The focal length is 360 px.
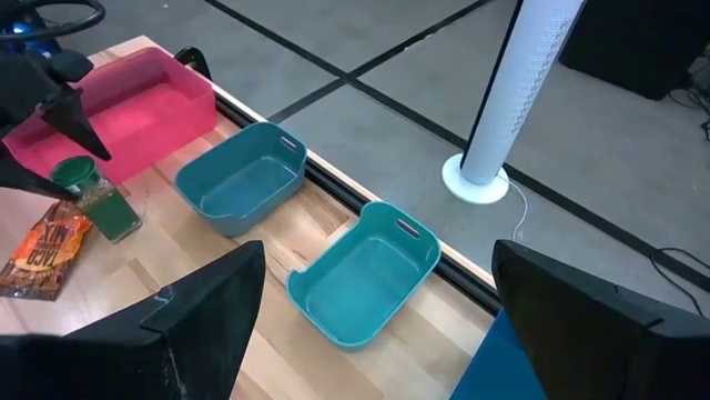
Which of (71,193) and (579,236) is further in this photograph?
(579,236)

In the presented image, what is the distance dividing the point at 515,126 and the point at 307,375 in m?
1.239

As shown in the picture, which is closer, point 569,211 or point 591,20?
point 569,211

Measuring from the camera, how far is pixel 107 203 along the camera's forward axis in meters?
0.410

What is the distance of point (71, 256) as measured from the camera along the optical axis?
0.425 metres

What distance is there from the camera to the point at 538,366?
86 millimetres

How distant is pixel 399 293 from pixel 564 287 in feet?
1.123

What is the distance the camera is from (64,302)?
398mm

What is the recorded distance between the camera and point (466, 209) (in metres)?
1.556

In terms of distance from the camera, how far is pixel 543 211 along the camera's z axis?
5.103ft

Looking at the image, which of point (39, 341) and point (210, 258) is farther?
point (210, 258)

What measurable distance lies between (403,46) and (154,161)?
2180 mm

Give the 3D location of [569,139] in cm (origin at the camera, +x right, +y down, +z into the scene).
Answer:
(111.7, -30.5, 185.1)

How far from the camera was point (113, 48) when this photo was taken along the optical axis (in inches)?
28.17

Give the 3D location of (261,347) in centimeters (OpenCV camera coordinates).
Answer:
(-9.6, 15.4, 37.4)

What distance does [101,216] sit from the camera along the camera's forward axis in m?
0.412

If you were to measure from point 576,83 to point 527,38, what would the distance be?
142.4cm

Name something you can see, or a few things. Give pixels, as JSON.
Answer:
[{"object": "pink tray", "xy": [168, 106]}]
